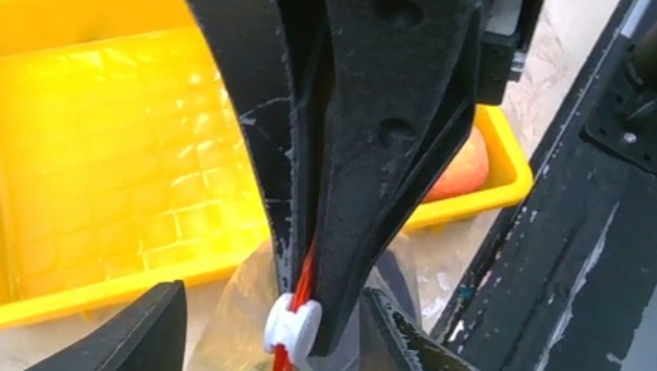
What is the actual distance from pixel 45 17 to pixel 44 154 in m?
0.105

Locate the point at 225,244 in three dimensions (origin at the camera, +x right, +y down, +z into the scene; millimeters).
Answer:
(-74, 42, 456)

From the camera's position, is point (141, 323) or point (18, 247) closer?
point (141, 323)

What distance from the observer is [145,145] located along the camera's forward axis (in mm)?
482

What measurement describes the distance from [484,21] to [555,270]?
0.392 meters

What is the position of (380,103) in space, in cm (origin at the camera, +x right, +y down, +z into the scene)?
(1.0, -1.5, 12.1)

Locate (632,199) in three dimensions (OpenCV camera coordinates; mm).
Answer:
(240, 11, 519)

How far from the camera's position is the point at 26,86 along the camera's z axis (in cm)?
48.9

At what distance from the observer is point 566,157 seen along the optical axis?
0.532 meters

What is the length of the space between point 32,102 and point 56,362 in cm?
44.1

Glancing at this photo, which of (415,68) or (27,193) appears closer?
(415,68)

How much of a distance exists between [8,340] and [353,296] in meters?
0.334

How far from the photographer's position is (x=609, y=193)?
0.520 metres

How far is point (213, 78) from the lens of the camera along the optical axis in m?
0.518

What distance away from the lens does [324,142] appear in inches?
5.62

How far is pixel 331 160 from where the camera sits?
13.5 centimetres

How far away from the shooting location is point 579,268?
487mm

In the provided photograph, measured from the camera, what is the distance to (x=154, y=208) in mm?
460

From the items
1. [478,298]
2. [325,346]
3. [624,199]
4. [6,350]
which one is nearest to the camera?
[325,346]

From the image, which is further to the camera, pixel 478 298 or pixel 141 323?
pixel 478 298

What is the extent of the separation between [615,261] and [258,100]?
17.09 inches

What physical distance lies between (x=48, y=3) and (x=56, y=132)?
95 millimetres

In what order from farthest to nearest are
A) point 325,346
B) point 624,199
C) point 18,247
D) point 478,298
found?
point 624,199 → point 478,298 → point 18,247 → point 325,346
